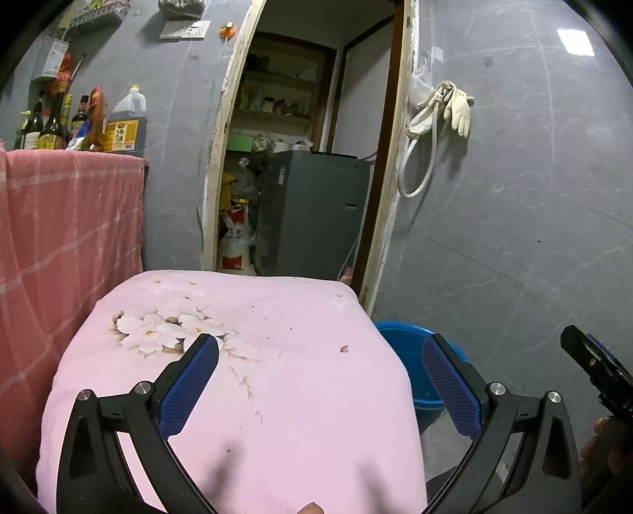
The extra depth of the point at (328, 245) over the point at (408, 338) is 32.2 in.
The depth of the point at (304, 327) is 12.9 in.
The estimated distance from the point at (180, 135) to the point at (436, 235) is 39.1 in.
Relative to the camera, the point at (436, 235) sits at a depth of 34.9 in.
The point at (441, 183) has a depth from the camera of 33.3 in.
